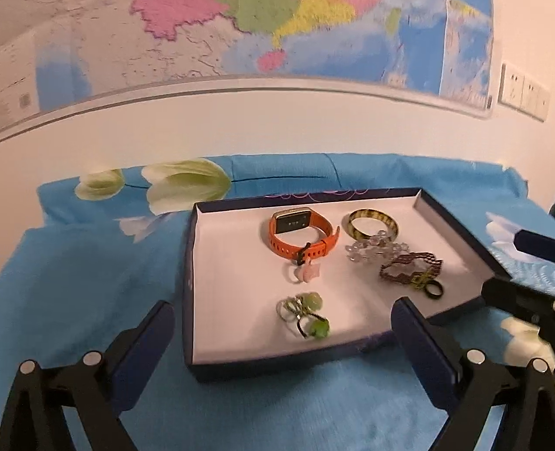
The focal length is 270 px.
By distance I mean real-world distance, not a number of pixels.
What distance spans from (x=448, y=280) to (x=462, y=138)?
325mm

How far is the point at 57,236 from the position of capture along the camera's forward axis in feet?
0.865

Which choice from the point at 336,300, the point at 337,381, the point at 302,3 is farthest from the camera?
the point at 302,3

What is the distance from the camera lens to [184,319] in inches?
6.40

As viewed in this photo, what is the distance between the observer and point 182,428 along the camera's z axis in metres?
0.123

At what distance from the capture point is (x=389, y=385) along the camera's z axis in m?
0.151

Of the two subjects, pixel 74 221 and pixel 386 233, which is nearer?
pixel 386 233

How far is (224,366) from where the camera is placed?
14.2cm

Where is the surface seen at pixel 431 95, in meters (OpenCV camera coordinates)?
(0.248, -0.211, 0.345)

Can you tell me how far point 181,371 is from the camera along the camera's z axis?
15.8 cm

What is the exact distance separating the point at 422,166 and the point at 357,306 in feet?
0.993

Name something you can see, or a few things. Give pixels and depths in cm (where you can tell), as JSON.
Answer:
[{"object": "brown woven bracelet", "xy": [410, 271]}, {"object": "orange watch", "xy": [301, 232], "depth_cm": 29.0}, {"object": "clear bead bracelet", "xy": [370, 247]}, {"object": "dark blue tray", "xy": [191, 293], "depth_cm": 19.1}, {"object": "pink ring", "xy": [302, 272]}, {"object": "yellow-green bangle", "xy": [370, 223]}]

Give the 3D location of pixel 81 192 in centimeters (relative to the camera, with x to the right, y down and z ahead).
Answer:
(-29.3, -4.9, 32.0)

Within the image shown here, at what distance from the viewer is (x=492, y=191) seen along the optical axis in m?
0.422

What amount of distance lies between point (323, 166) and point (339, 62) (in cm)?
15.1

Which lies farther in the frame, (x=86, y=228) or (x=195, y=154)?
(x=195, y=154)

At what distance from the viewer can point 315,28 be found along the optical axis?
27.5 cm

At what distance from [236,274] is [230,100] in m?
0.224
